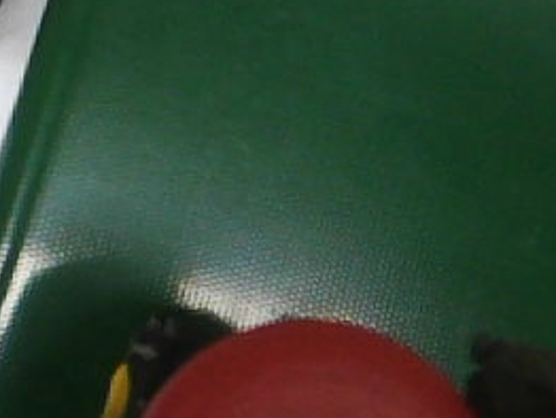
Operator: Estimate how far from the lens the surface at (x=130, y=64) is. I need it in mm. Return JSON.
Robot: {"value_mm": 179}
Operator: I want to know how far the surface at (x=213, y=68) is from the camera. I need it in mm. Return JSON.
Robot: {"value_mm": 181}
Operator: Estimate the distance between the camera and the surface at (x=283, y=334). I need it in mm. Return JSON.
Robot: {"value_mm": 106}
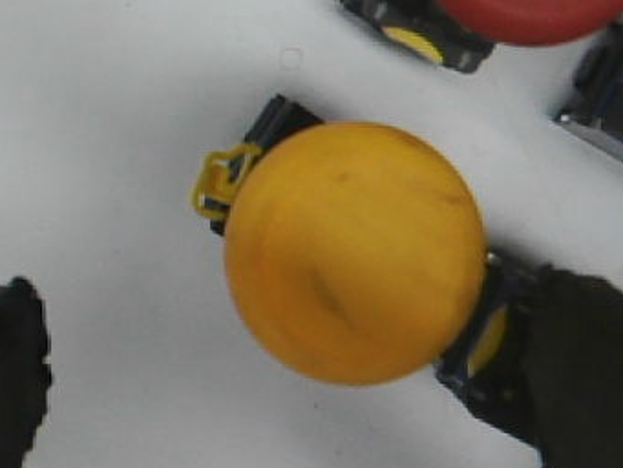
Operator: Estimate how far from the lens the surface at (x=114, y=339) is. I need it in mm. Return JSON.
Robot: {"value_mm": 204}
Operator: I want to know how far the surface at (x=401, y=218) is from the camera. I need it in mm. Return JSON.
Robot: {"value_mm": 130}
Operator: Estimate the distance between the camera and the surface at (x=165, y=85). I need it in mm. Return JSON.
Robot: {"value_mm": 196}
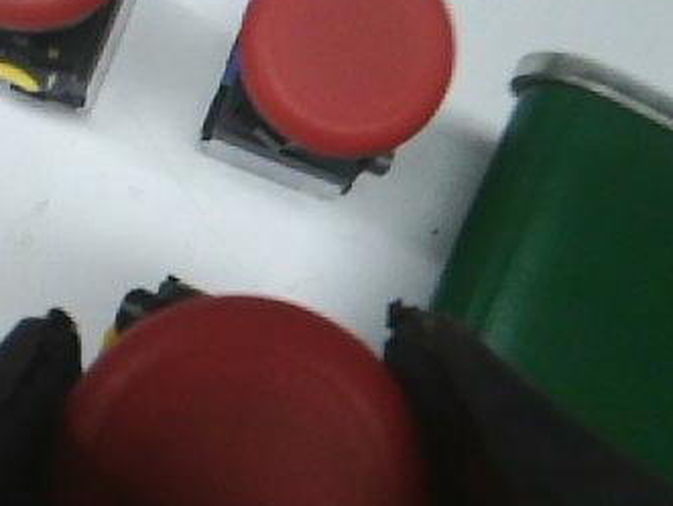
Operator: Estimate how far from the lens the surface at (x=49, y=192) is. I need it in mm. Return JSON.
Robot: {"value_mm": 232}
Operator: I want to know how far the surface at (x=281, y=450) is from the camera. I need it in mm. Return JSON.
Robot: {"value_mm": 104}
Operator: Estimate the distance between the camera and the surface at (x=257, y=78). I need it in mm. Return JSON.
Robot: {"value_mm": 169}
